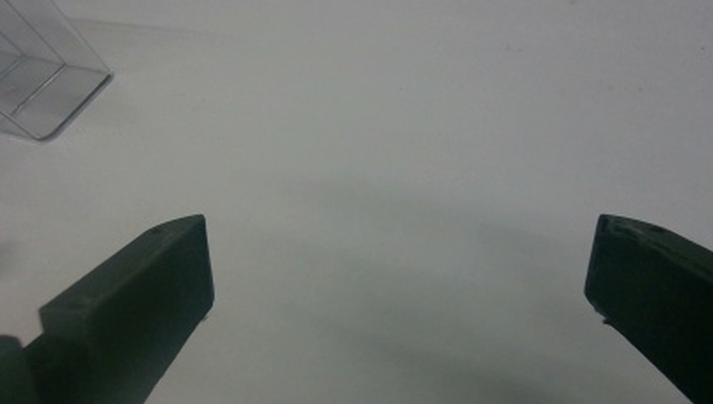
The range from the camera to the spot at <481, 66> is 19.5cm.
The range from the camera to the spot at <50, 199> is 19.3cm.
The range from the camera to the spot at <566, 209> is 14.7cm.
The range from the camera to the spot at <391, 158> is 17.3cm.
The range from the camera to the spot at <197, 371> is 13.6cm.
